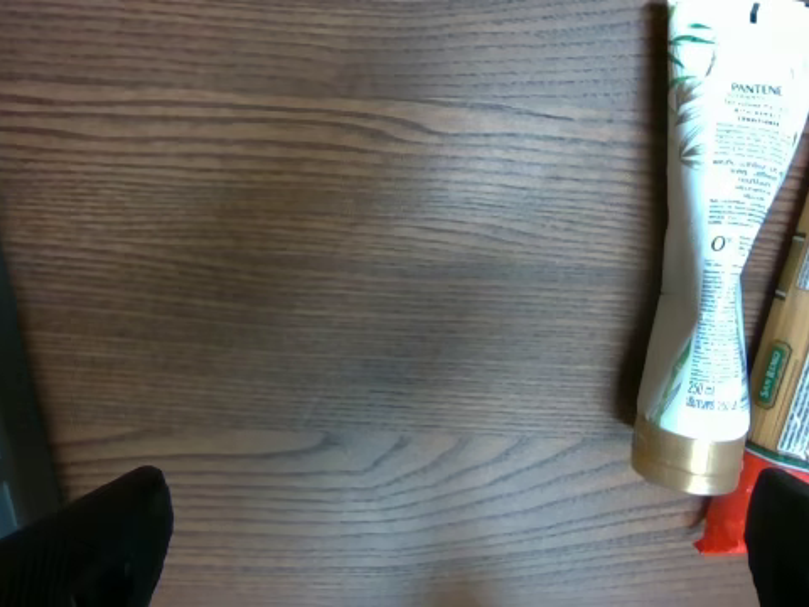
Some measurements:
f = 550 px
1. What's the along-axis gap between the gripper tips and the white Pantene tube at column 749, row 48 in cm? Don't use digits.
Seventeen centimetres.
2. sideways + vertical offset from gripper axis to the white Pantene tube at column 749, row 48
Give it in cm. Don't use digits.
Right by twelve centimetres; up by seven centimetres.
